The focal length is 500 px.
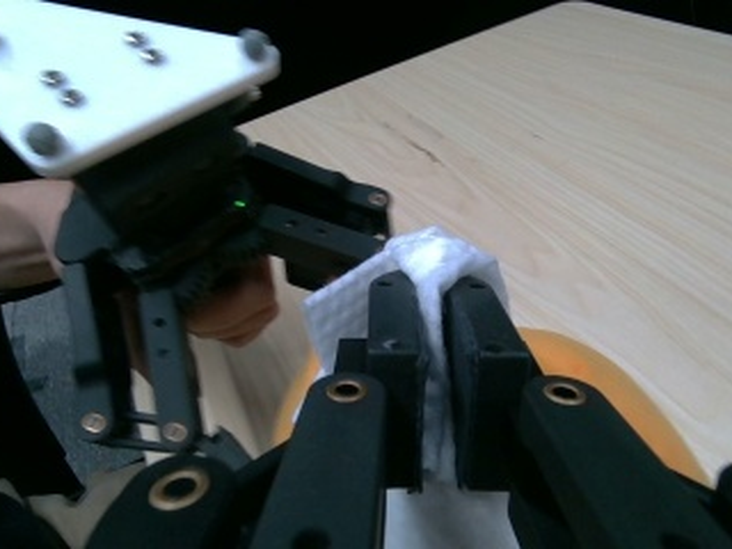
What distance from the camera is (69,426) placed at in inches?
45.20

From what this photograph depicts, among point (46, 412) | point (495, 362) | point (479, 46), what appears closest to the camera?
point (495, 362)

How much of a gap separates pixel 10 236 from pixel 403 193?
0.815 ft

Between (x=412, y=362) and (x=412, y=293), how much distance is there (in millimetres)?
20

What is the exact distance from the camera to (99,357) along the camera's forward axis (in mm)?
144

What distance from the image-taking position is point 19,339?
1404mm

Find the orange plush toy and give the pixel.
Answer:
(591, 378)

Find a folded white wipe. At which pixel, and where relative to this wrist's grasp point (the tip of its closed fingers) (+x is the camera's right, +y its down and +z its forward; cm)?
(431, 280), offset (0.1, -0.5, -1.8)

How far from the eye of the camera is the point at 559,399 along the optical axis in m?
0.066

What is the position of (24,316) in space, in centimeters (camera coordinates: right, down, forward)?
(-100.4, 12.5, 147.5)

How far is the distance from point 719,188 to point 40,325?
1.614m

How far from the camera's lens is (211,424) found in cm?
26.2

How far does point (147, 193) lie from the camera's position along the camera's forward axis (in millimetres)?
145

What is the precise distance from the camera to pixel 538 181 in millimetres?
361

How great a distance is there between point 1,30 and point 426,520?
5.77 inches

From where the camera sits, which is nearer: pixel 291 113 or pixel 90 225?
pixel 90 225

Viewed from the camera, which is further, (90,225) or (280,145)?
(280,145)

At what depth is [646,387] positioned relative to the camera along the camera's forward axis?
0.758 feet

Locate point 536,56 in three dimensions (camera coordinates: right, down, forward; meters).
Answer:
(0.179, -0.229, 0.515)
